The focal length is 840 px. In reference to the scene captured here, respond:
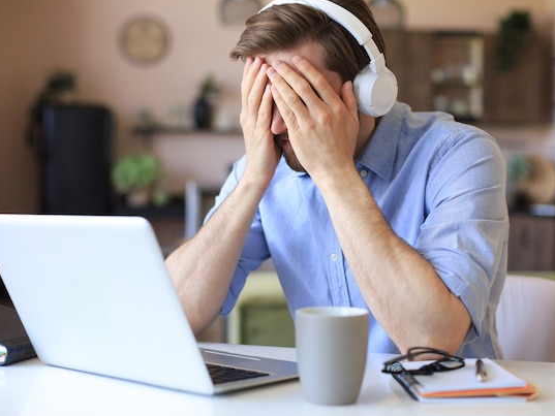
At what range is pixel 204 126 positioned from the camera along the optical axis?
6774 millimetres

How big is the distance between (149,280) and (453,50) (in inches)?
258

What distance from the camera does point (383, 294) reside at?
4.04 feet

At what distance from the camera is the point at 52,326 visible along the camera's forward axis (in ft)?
3.73

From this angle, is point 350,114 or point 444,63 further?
point 444,63

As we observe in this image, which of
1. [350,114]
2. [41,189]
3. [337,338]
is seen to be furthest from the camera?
[41,189]

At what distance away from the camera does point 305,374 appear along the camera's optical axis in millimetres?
941

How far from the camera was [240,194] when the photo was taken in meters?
1.52

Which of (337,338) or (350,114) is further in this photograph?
(350,114)

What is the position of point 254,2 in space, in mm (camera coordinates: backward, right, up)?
(-4831, -131, 1181)

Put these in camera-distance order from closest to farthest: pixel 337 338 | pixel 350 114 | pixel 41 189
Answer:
pixel 337 338
pixel 350 114
pixel 41 189

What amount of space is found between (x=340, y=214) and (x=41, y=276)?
0.46 meters

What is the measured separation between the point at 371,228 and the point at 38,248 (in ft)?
1.60

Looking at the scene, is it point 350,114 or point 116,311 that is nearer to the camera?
point 116,311

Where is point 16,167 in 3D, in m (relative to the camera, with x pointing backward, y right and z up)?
(-6.62, -2.06, 0.32)

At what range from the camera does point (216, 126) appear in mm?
6841

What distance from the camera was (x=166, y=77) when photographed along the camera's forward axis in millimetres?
6863

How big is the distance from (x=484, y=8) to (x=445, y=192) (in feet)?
20.5

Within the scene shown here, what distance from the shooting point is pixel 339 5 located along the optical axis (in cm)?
148

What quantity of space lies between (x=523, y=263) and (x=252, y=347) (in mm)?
4977

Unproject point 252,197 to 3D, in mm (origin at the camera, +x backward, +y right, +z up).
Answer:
(-1516, -45, 19)

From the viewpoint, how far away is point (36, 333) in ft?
3.84

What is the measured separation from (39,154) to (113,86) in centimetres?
83
